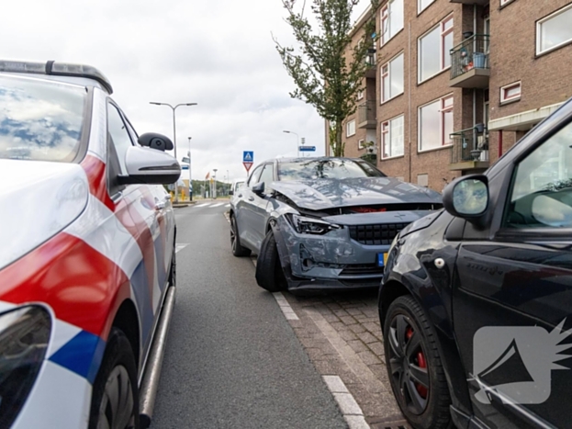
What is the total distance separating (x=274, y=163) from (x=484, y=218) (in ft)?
15.9

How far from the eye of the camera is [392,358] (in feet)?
8.31

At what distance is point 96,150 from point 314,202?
2.79 metres

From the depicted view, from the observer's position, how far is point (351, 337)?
3717mm

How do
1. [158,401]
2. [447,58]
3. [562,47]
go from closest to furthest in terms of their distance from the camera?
[158,401] → [562,47] → [447,58]

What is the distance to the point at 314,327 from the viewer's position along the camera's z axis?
13.2 feet

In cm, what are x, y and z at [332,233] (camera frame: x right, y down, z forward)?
(45, 18, 420)

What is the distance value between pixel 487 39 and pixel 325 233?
1630 centimetres

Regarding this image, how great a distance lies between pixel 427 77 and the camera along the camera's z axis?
20.2m

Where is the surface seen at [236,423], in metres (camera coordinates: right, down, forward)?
(-0.28, 1.16, 2.47)

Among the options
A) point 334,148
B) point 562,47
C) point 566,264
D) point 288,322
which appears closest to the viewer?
point 566,264

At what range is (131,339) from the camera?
179cm

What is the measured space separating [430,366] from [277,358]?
4.98 ft

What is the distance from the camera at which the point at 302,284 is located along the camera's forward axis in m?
4.29

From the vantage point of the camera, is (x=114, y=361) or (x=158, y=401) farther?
(x=158, y=401)

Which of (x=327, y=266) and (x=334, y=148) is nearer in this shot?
(x=327, y=266)

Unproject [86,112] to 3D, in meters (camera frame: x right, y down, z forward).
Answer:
(-0.98, -0.50, 2.19)

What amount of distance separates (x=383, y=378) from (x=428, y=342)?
1.03 metres

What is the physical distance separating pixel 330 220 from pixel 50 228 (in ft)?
10.5

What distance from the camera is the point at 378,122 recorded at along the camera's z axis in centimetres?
2550

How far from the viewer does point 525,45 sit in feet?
46.4

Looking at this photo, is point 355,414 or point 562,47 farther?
point 562,47

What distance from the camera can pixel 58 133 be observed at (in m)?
1.98
